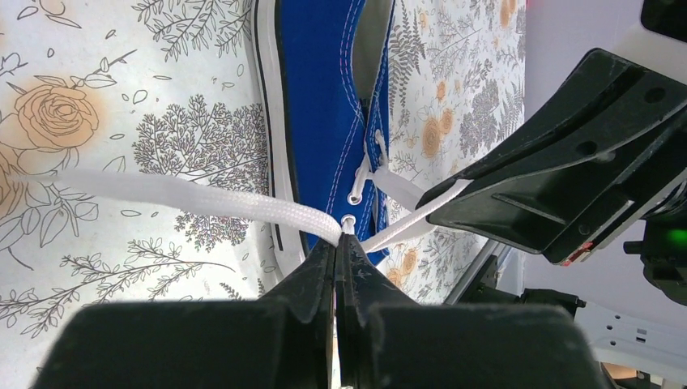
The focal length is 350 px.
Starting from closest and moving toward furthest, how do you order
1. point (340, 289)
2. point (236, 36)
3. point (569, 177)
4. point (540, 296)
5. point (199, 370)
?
point (199, 370) < point (340, 289) < point (569, 177) < point (236, 36) < point (540, 296)

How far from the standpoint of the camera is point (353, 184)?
0.709 ft

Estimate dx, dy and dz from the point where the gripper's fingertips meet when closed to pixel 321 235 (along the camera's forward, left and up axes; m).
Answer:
(-0.023, 0.006, 0.005)

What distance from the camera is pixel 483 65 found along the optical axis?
483mm

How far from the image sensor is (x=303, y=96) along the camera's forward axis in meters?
0.196

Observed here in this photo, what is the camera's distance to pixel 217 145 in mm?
201

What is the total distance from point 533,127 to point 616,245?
2.257 ft

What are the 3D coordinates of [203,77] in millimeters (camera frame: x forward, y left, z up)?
(189, 77, 66)

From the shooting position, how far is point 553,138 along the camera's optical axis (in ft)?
0.570

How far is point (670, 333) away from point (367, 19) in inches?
19.04

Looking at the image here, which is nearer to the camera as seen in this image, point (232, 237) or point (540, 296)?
point (232, 237)

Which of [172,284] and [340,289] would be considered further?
[172,284]

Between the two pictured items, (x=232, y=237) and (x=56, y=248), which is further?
(x=232, y=237)

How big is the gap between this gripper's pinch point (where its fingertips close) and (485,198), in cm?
7.8

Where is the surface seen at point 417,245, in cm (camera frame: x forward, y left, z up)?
(40.6, -8.4, -5.6)

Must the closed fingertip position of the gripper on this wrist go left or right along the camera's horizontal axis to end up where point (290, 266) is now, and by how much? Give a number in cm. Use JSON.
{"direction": "left", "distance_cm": 3.5}

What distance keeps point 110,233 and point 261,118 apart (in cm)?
10.6

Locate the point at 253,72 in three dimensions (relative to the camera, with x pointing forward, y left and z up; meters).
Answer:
(0.212, 0.056, 0.077)

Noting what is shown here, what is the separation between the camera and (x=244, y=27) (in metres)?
0.204

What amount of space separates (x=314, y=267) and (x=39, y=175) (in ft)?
0.423

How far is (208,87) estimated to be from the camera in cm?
19.2

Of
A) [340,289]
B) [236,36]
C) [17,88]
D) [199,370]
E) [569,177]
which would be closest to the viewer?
[199,370]

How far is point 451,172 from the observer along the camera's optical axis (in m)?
0.450

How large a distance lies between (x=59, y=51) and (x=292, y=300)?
15.0cm

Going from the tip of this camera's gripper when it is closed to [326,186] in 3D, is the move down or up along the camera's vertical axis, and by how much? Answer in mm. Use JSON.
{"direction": "up", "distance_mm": 26}

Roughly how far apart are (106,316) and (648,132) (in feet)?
0.684

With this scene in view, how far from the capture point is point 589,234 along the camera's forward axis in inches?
7.09
